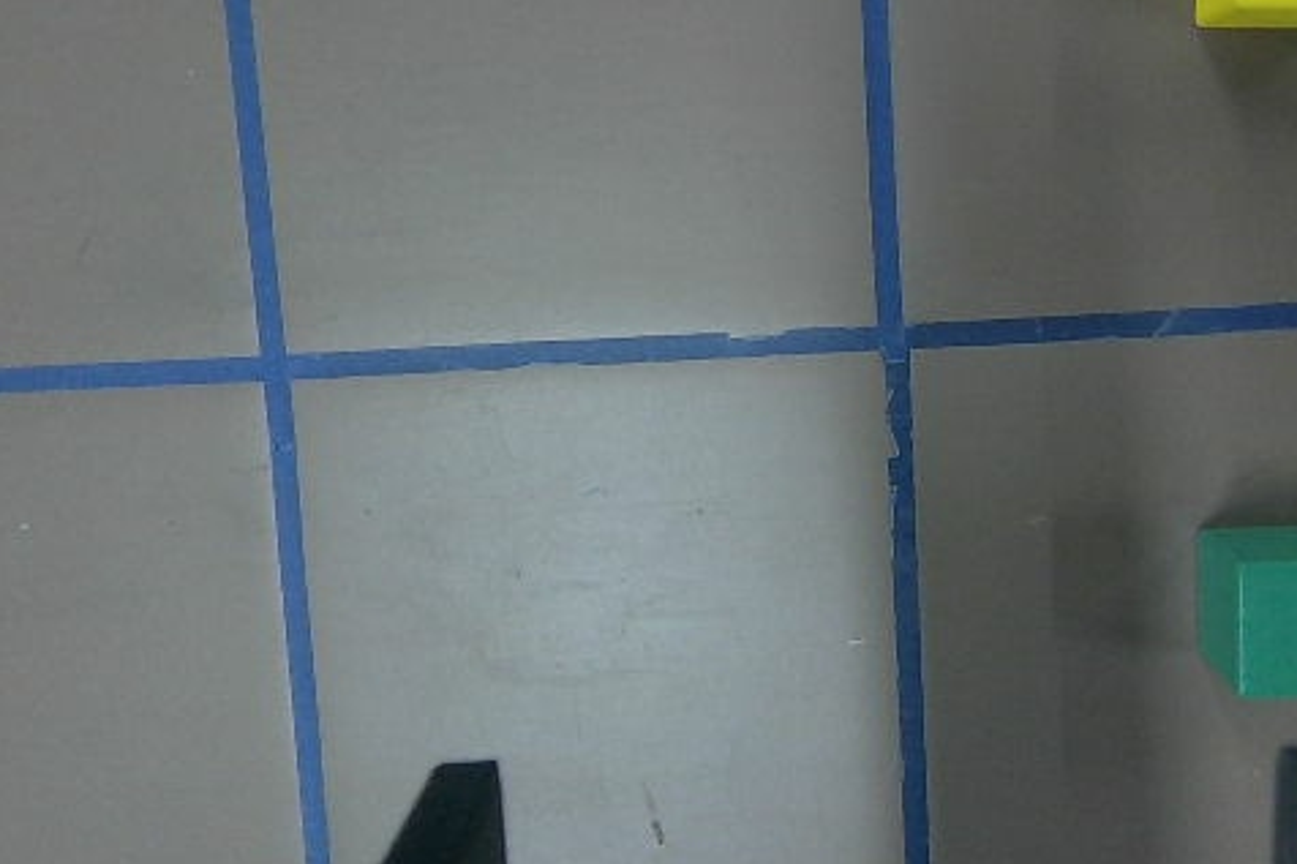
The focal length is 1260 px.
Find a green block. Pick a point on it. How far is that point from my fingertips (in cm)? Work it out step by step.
Where the fingertips would meet: at (879, 782), depth ≈ 16.0 cm
Green block: at (1284, 595), depth ≈ 43.7 cm
Ahead = object depth - fingertip depth = 43.7 - 16.0 = 27.7 cm
Right of the fingertips ≈ 16.2 cm
Down from the fingertips ≈ 3.5 cm
Total distance = sqrt(ahead^2 + right^2 + down^2) = sqrt(27.7^2 + 16.2^2 + 3.5^2) = 32.3 cm
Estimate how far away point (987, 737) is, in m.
0.50
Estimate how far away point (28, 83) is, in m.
0.48
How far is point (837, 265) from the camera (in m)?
0.48
